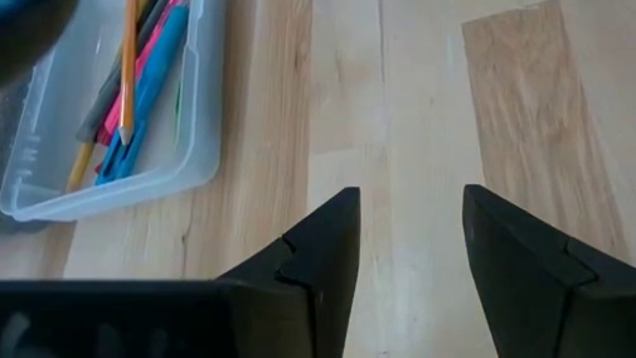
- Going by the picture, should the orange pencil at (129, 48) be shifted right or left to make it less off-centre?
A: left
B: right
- B
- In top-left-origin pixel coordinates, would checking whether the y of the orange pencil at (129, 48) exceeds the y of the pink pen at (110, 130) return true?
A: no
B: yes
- A
